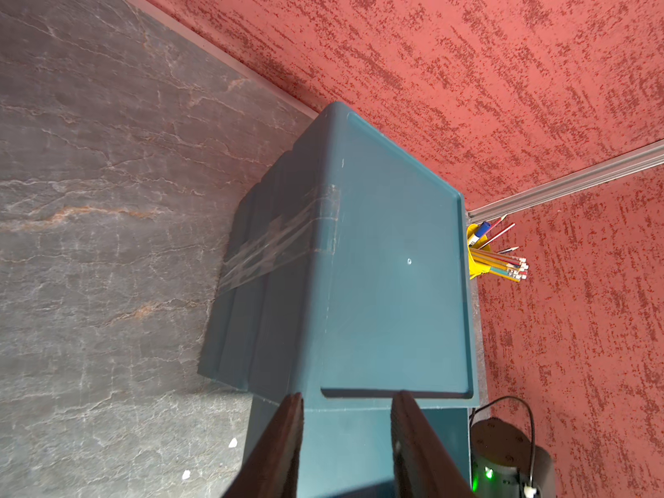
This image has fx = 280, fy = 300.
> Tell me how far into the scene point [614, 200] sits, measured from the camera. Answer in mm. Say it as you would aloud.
five hundred ninety millimetres
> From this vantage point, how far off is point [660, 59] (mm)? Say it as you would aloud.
three hundred ninety-three millimetres
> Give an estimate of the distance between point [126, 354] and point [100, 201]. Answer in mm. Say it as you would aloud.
one hundred fifty-one millimetres
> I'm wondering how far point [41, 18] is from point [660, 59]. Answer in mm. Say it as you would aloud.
eight hundred nine millimetres
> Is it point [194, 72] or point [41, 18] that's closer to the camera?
point [41, 18]
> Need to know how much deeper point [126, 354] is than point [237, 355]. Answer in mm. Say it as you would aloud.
sixty-four millimetres
